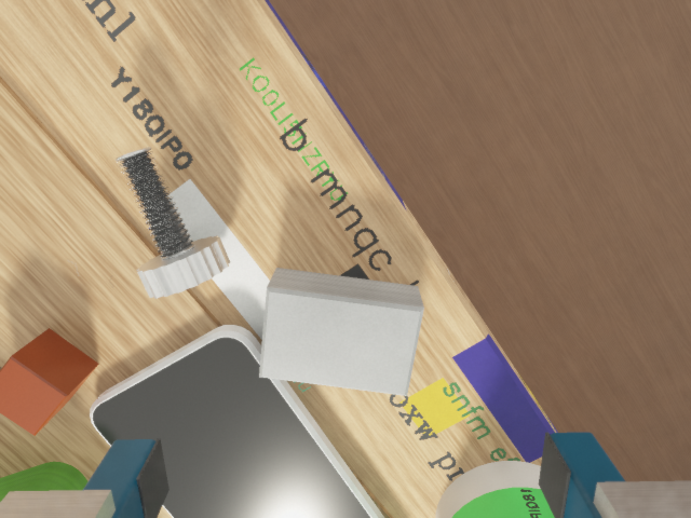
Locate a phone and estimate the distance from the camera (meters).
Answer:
(231, 435), 0.196 meters

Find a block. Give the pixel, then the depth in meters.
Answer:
[340, 331], 0.168 meters

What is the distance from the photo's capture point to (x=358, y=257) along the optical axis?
0.602 ft

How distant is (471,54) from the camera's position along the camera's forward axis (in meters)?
0.74

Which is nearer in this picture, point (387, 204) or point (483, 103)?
point (387, 204)

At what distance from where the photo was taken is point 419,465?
21.1 cm

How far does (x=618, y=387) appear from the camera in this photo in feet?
2.97

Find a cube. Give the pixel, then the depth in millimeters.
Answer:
[42, 380], 174 millimeters

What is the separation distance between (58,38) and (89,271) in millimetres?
80

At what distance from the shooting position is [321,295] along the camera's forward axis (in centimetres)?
16.5

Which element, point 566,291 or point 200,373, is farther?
point 566,291

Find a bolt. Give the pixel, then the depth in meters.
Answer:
[170,234], 0.160 meters

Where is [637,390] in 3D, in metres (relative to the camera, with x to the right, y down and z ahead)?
(0.530, 0.238, 0.906)

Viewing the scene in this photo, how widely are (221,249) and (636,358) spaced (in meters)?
0.93

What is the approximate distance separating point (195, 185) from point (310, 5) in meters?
0.65

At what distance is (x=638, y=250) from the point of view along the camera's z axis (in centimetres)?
82.6

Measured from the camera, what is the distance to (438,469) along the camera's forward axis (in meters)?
0.21

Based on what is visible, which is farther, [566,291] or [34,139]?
[566,291]

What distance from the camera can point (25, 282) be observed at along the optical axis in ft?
0.62

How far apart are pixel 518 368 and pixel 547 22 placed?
1.869 ft

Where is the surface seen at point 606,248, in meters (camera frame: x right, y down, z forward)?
(0.432, -0.017, 0.827)
